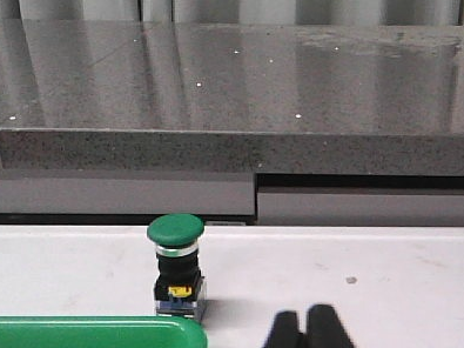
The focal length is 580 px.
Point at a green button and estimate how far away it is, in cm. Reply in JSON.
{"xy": [176, 229], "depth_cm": 39.5}
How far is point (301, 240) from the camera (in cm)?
53.8
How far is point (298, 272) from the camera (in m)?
0.490
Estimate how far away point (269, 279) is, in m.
0.481
